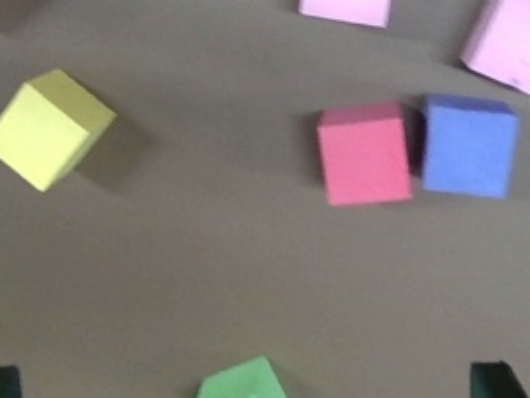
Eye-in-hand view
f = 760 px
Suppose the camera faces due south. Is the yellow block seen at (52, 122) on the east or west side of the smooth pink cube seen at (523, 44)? East.
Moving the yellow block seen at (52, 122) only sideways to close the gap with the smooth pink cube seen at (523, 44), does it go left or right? Right.
